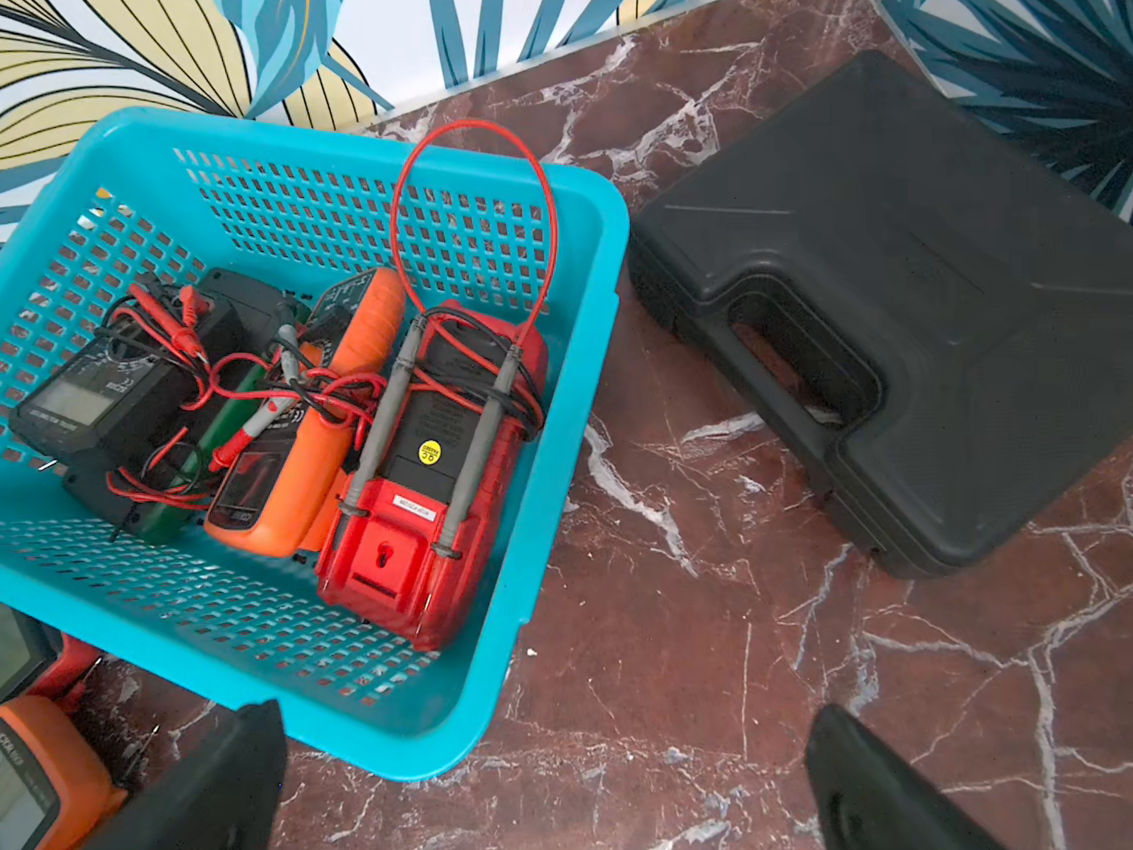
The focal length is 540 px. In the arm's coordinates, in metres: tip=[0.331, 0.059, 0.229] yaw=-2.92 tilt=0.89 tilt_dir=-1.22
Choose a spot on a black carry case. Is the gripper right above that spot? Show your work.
Black carry case: pixel (946, 322)
Going straight down, the gripper lands at: (599, 696)
Gap right in the picture ≈ 0.178 m
Gap up in the picture ≈ 0.156 m
Picture right, in the arm's axes = (cos(yaw), sin(yaw)) = (cos(-2.92), sin(-2.92)) = (-0.976, -0.220)
Picture up, in the arm's axes = (-sin(yaw), cos(yaw)) = (0.220, -0.976)
Move = gap right * picture right + gap up * picture up = 0.178 * (-0.976, -0.220) + 0.156 * (0.220, -0.976) = (-0.139, -0.191) m
New position = tip + move = (0.331, 0.059) + (-0.139, -0.191) = (0.192, -0.132) m
Distance to move = sqrt((-0.139)^2 + (-0.191)^2) = 0.236 m
Lined up (within 0.02 m)? 0.236 >= 0.02, so no
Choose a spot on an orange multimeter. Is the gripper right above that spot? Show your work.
Orange multimeter: pixel (19, 782)
Going straight down, the gripper lands at: (599, 696)
Gap right in the picture ≈ -0.298 m
Gap up in the picture ≈ -0.040 m
Picture right, in the arm's axes = (cos(yaw), sin(yaw)) = (cos(-2.92), sin(-2.92)) = (-0.976, -0.220)
Picture up, in the arm's axes = (-sin(yaw), cos(yaw)) = (0.220, -0.976)
Move = gap right * picture right + gap up * picture up = -0.298 * (-0.976, -0.220) + (-0.040) * (0.220, -0.976) = (0.282, 0.105) m
New position = tip + move = (0.331, 0.059) + (0.282, 0.105) = (0.613, 0.164) m
Distance to move = sqrt(0.282^2 + 0.105^2) = 0.301 m
Lined up (within 0.02 m)? 0.301 >= 0.02, so no
